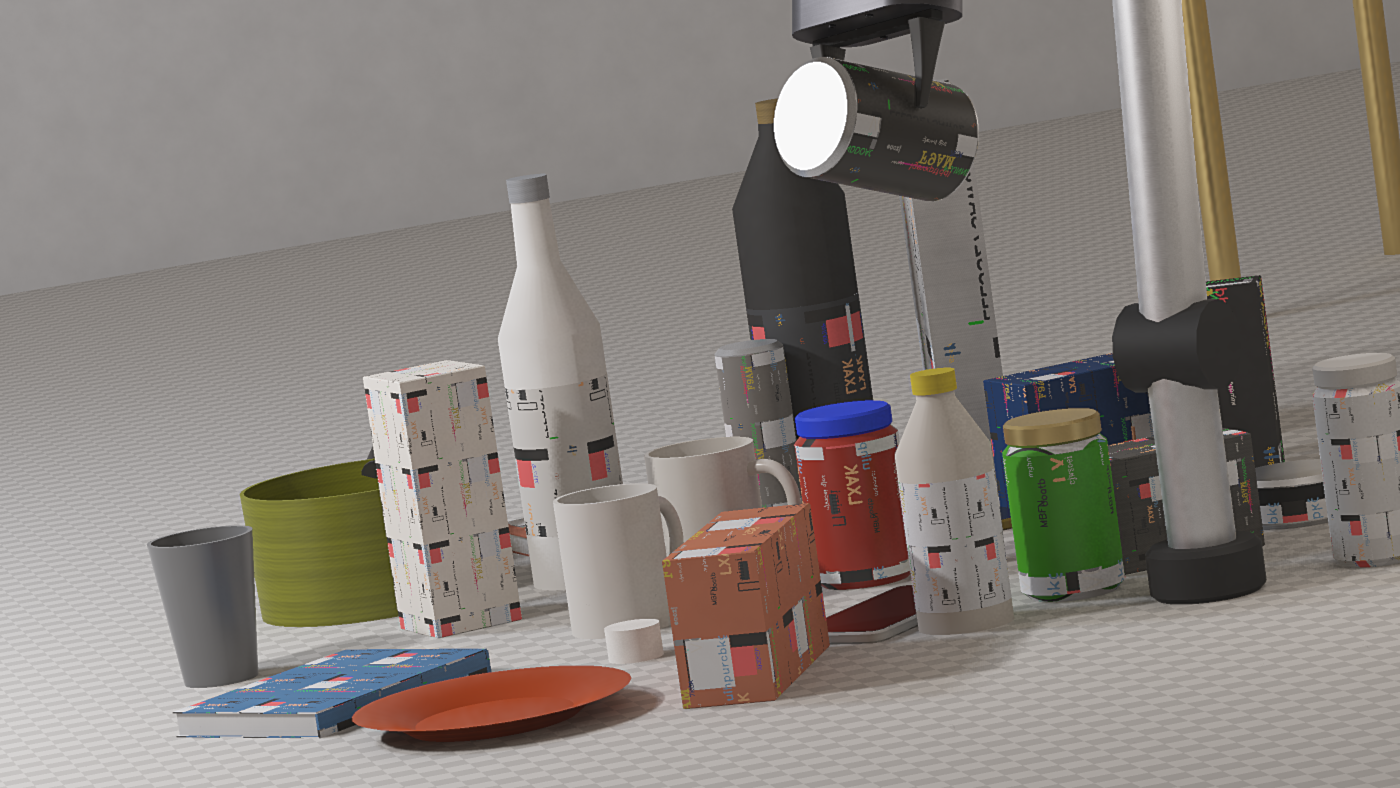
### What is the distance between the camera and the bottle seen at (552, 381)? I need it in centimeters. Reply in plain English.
I'd say 418 centimetres.

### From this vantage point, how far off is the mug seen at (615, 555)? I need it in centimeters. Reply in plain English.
It's roughly 397 centimetres from the lens.

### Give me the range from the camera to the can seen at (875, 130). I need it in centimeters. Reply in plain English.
That's 348 centimetres.

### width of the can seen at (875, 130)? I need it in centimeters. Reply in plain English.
About 7 centimetres, judging by the image.

